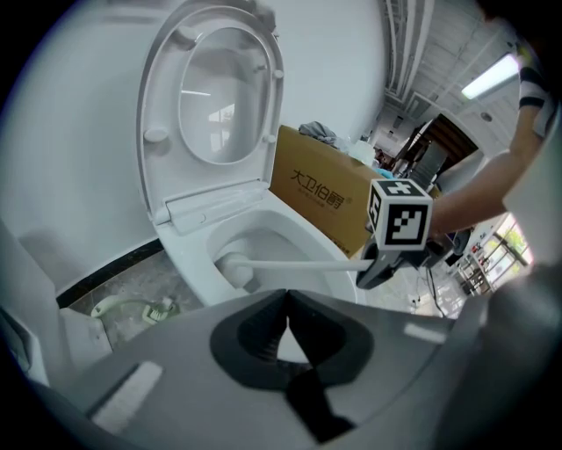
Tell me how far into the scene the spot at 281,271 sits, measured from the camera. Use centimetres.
47.9
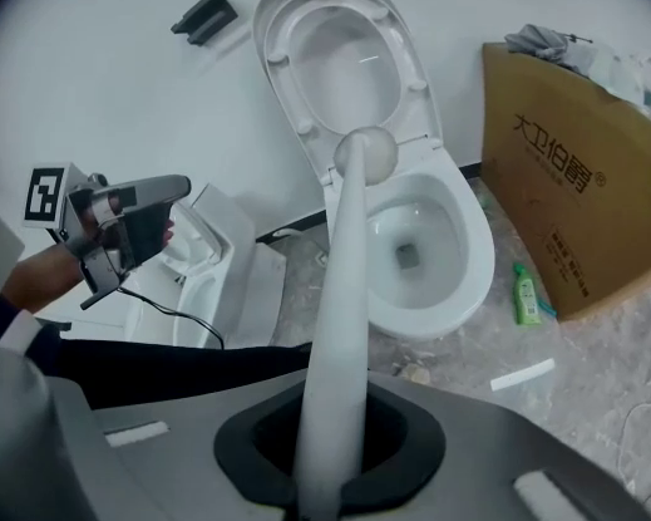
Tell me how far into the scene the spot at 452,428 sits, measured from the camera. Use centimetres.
3.7
